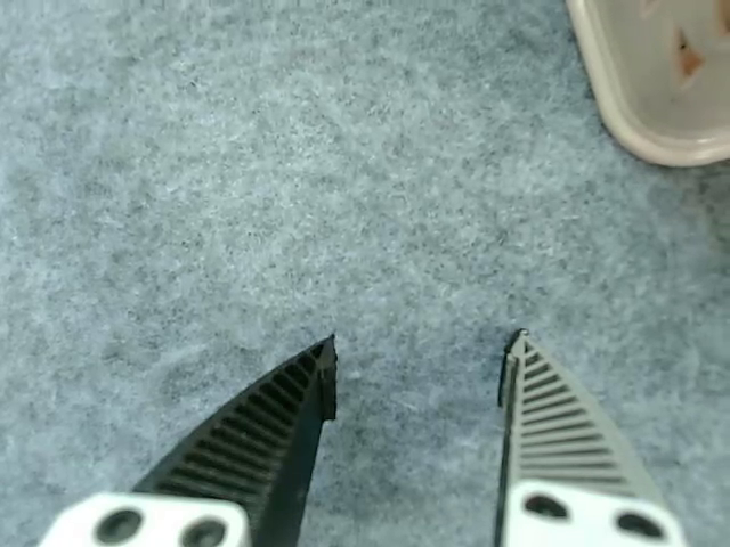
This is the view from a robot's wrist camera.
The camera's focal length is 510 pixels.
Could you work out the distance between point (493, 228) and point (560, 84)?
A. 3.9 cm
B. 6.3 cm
A.
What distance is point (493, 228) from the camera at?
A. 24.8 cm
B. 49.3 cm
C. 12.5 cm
C.
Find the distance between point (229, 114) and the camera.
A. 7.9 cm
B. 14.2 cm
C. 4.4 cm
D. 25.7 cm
B.
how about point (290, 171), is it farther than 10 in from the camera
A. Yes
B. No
B.
